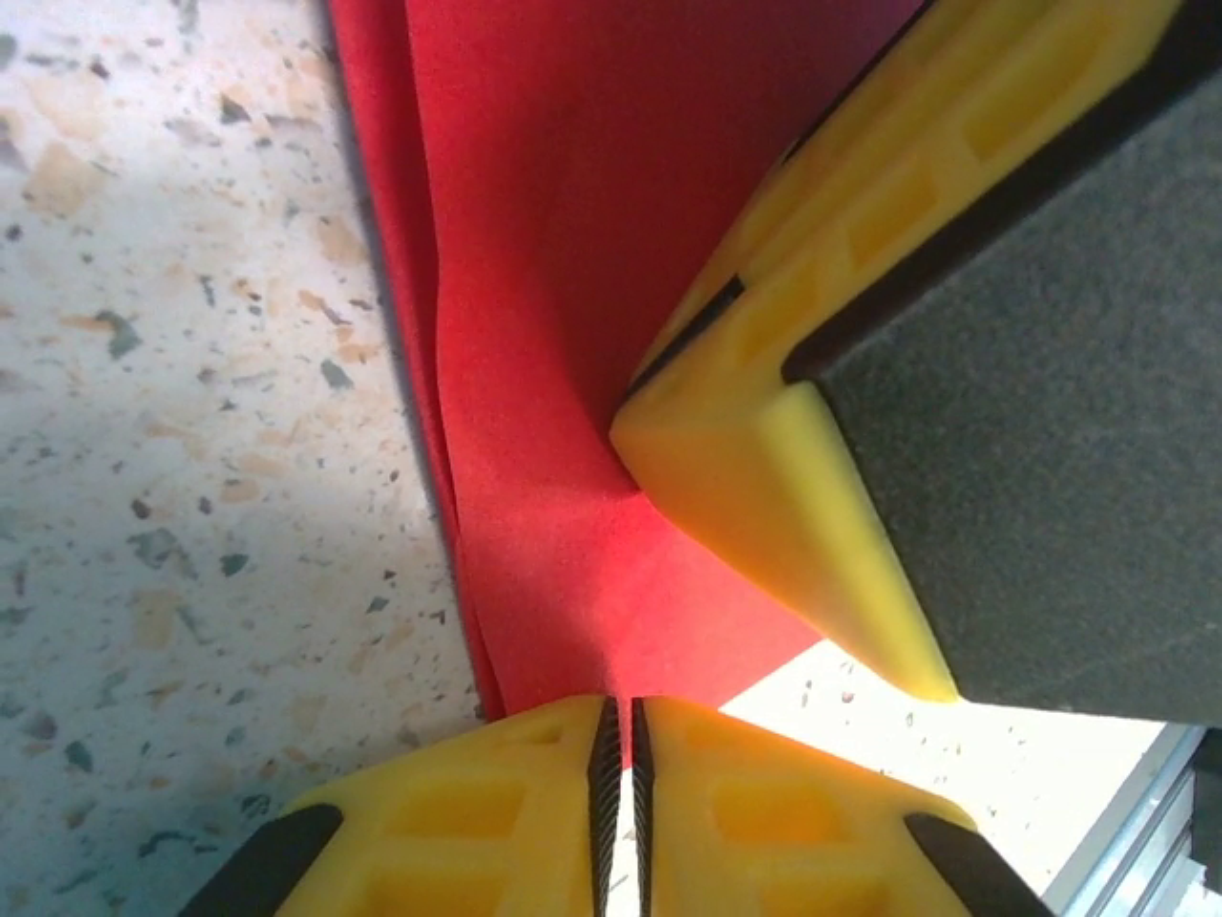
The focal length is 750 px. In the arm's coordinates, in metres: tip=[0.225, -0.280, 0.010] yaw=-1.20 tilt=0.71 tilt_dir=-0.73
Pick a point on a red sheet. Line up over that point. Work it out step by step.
Red sheet: at (562, 151)
Going straight down, the gripper lands at: (613, 725)
Error right in the image ~ -0.006 m
Error up in the image ~ 0.068 m
Image right, in the arm's axes = (cos(yaw), sin(yaw)) = (cos(-1.20), sin(-1.20)) = (0.362, -0.932)
Image up, in the arm's axes = (-sin(yaw), cos(yaw)) = (0.932, 0.362)
Move = error right * image right + error up * image up = -0.006 * (0.362, -0.932) + 0.068 * (0.932, 0.362) = (0.061, 0.030) m
Goal = tip + move = (0.225, -0.280) + (0.061, 0.030) = (0.286, -0.250) m
Length of the move = sqrt(0.061**2 + 0.030**2) = 0.068 m
Lined up to begin with (within 0.02 m)? 0.068 >= 0.02, so no
